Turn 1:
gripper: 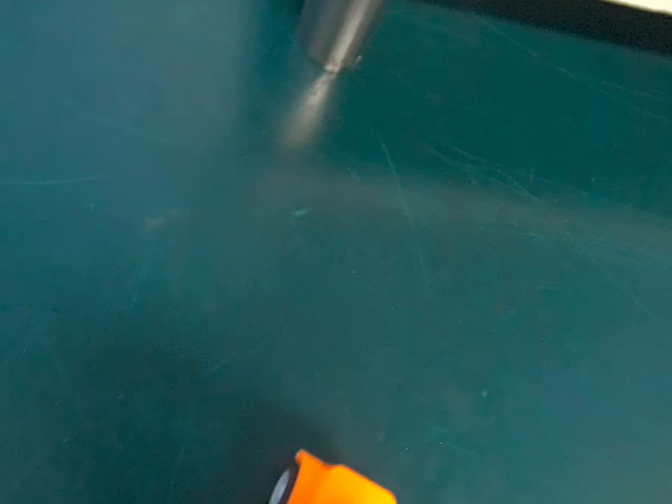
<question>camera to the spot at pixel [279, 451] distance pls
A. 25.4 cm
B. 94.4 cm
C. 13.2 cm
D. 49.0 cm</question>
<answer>C. 13.2 cm</answer>
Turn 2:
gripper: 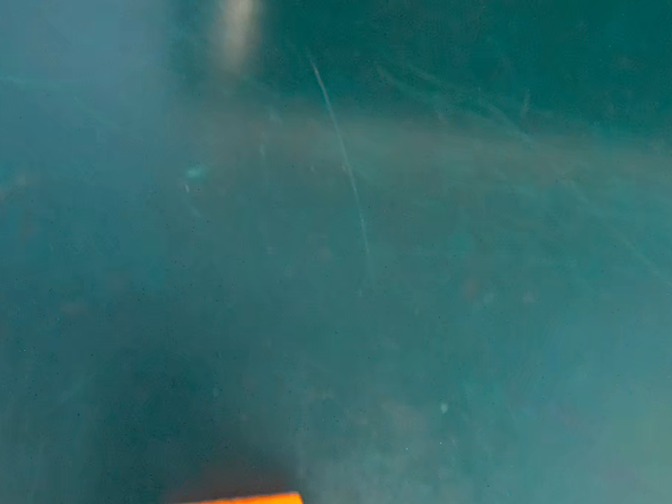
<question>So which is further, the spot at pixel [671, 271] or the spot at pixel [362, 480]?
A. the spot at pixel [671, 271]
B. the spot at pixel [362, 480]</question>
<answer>A. the spot at pixel [671, 271]</answer>
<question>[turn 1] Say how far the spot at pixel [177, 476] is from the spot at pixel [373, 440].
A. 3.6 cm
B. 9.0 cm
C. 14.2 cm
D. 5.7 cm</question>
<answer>D. 5.7 cm</answer>
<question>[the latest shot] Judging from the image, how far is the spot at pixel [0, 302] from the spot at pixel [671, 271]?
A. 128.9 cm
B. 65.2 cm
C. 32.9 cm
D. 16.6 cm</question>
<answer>D. 16.6 cm</answer>
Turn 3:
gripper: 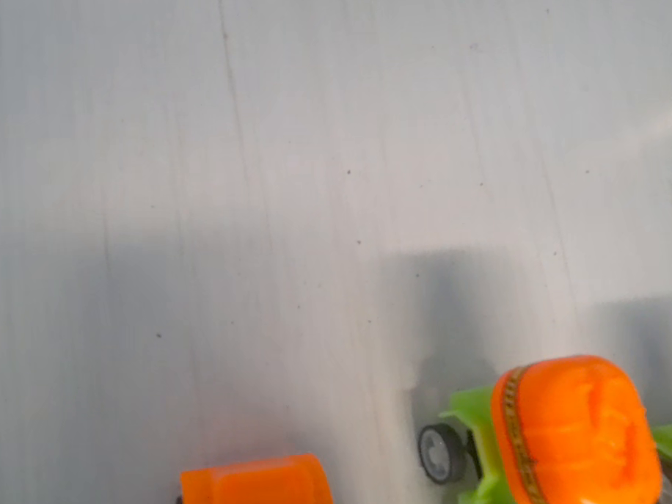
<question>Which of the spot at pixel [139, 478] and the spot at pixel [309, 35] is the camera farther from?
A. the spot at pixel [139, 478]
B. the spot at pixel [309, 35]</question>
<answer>B. the spot at pixel [309, 35]</answer>
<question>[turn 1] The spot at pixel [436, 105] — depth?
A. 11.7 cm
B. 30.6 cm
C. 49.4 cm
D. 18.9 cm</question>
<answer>D. 18.9 cm</answer>
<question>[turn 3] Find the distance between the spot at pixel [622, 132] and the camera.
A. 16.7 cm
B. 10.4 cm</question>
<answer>A. 16.7 cm</answer>
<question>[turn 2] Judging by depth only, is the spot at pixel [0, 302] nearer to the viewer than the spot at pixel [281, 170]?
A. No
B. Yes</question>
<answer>B. Yes</answer>
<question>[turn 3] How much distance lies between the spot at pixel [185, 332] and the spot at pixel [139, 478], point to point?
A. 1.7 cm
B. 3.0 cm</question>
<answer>B. 3.0 cm</answer>
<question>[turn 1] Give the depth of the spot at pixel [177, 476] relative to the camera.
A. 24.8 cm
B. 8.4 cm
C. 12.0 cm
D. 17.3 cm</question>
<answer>C. 12.0 cm</answer>
